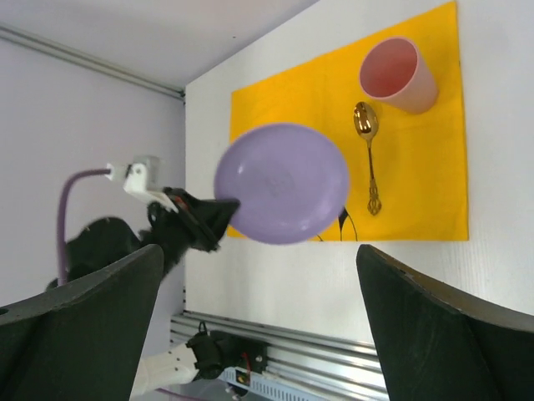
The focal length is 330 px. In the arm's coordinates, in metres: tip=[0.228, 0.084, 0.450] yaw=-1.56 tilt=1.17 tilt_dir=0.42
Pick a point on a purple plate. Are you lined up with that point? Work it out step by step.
Purple plate: at (286, 173)
Spot straight below the gripper: (470, 249)
Error right in the image ≈ -0.205 m
Error up in the image ≈ 0.113 m
Image right, in the arm's axes = (cos(yaw), sin(yaw)) = (cos(-1.56), sin(-1.56)) = (0.011, -1.000)
Image up, in the arm's axes = (-sin(yaw), cos(yaw)) = (1.000, 0.011)
Move = error right * image right + error up * image up = -0.205 * (0.011, -1.000) + 0.113 * (1.000, 0.011) = (0.111, 0.206) m
Goal = tip + move = (0.228, 0.084) + (0.111, 0.206) = (0.339, 0.290) m
Length of the move = sqrt(0.111^2 + 0.206^2) = 0.234 m
Lined up (within 0.02 m)? 0.234 >= 0.02, so no
